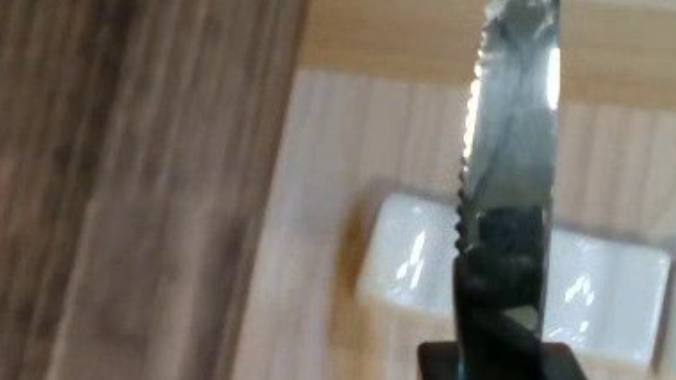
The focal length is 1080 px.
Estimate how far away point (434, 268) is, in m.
0.387
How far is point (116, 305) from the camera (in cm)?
30.8
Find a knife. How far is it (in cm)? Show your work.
Location: (512, 104)
Endpoints: (462, 156), (554, 164)
Size in pixels = √((554 - 462)² + (164 - 156)²) = 92 px
Physical size ≈ 1.3 cm
Distance = focal length × physical size / size in pixels = 1080 × 1.3 / 92 = 15.3 cm
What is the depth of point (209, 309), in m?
0.303
